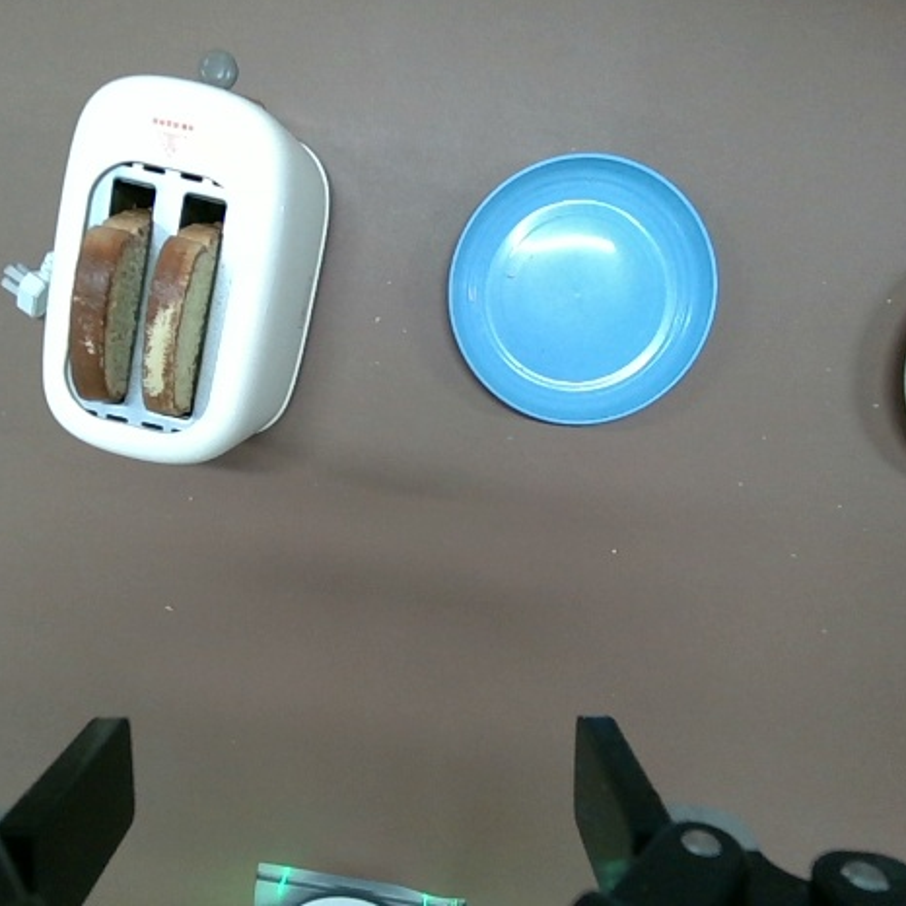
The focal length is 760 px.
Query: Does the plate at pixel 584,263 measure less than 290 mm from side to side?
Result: Yes
